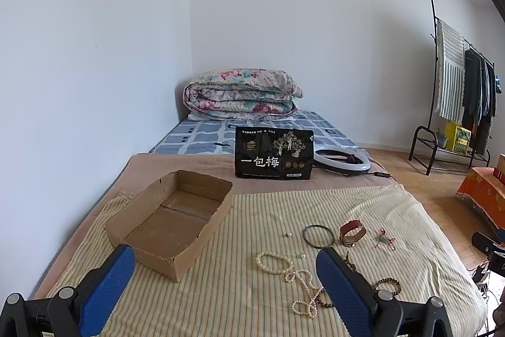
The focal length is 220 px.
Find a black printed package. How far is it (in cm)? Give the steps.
Pixel: (264, 152)
Endpoints: (234, 151), (313, 154)
Size in pixels = √((313 - 234)² + (154 - 151)²) = 79 px
True size ≈ 23.7 cm
Distance = focal length × true size / size in pixels = 220 × 23.7 / 79 = 66.0 cm
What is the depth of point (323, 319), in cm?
26.5
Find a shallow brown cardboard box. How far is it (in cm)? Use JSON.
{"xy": [168, 223], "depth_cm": 46.9}
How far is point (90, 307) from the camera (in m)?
0.061
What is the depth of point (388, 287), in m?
0.285
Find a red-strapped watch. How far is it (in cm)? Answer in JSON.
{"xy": [347, 240], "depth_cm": 39.9}
